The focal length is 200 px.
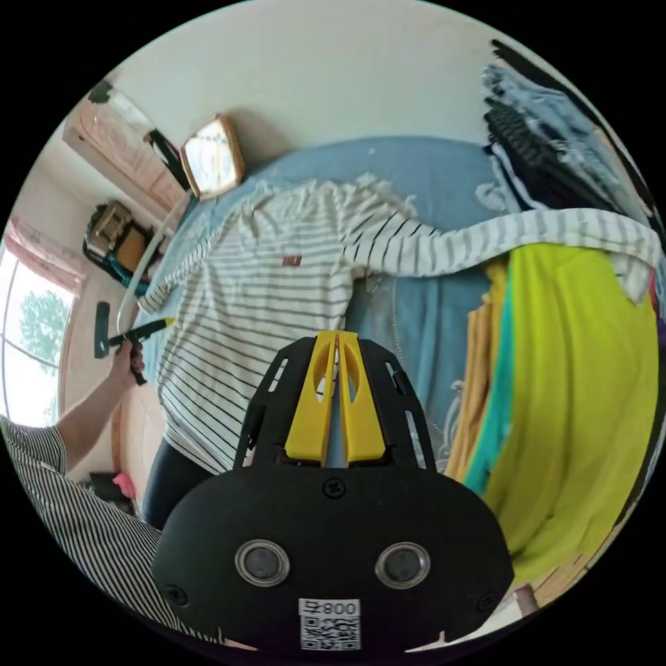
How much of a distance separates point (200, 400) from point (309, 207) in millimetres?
543

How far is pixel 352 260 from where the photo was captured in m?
0.337

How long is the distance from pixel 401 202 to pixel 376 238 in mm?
145

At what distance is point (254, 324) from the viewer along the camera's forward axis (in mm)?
383

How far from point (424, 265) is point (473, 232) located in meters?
0.091

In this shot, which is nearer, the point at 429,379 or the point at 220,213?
the point at 429,379

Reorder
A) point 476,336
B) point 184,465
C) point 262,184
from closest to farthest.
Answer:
point 476,336 < point 184,465 < point 262,184

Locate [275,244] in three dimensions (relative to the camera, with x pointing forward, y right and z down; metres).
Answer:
(0.433, -0.145, -0.231)

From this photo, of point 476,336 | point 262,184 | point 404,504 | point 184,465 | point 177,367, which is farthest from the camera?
point 262,184

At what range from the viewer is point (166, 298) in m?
0.597

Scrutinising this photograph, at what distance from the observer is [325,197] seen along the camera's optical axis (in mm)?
426

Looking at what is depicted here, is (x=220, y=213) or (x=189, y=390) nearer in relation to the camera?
(x=189, y=390)

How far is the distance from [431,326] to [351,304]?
5.41 inches

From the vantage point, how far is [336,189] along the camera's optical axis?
42.0 centimetres

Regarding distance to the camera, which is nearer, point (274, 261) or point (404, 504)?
point (404, 504)

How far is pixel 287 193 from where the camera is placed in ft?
1.626

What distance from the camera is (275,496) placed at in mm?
41

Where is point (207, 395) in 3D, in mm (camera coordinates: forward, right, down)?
(373, -288, 127)

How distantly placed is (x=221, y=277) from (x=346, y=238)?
356mm

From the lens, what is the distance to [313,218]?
1.362 feet

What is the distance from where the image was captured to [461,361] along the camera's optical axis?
0.809 feet

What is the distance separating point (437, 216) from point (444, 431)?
393 mm

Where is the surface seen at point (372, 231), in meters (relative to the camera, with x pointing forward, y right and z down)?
(0.346, 0.074, -0.211)
